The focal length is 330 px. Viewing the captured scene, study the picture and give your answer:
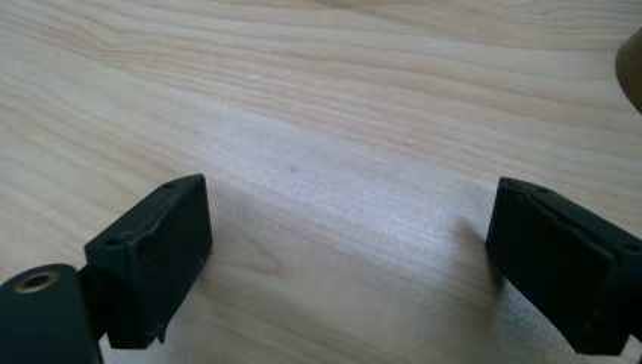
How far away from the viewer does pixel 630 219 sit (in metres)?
0.10

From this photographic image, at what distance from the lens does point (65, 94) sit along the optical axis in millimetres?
125

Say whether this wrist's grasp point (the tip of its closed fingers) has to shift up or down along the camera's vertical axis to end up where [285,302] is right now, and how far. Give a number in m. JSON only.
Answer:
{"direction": "down", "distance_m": 0.025}

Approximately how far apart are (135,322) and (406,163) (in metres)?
0.09

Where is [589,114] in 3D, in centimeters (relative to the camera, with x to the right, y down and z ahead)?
(10.0, -2.5, 12.1)

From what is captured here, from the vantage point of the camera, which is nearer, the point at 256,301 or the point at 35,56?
the point at 256,301

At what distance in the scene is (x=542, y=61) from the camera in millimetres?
133

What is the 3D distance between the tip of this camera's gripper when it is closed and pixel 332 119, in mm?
33

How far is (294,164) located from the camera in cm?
11.1

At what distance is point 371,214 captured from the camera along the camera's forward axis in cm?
10.4

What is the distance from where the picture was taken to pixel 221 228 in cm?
10.2

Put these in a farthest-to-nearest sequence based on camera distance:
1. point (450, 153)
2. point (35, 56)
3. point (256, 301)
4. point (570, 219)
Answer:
1. point (35, 56)
2. point (450, 153)
3. point (256, 301)
4. point (570, 219)

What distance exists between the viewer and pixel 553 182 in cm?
10.9

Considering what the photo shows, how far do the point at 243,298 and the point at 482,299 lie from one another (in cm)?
6.8

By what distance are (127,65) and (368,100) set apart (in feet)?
0.32

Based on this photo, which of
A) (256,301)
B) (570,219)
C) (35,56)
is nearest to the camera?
(570,219)

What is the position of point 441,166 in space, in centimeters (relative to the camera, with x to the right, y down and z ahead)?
(4.1, -0.6, 11.1)

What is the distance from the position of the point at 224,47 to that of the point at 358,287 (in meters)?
0.11

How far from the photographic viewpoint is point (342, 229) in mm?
101

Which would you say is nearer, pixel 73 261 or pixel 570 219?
pixel 570 219

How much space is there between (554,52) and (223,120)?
0.450ft

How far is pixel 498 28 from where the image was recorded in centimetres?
14.1

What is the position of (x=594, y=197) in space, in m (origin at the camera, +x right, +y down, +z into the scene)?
(0.090, 0.005, 0.106)

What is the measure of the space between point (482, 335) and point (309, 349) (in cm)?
4.7

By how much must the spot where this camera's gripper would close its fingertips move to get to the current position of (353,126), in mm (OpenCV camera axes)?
(3, -28, 6)

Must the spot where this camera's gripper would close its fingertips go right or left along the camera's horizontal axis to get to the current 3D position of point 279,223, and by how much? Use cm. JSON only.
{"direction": "left", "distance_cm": 2.2}
